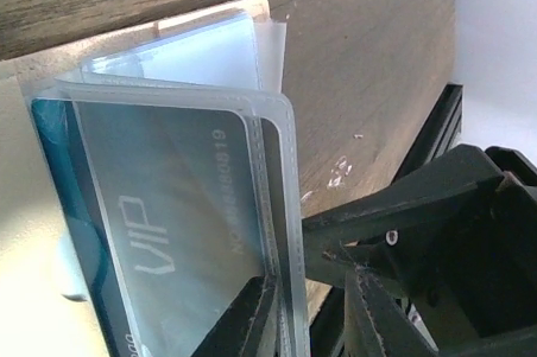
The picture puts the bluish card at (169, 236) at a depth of four inches.
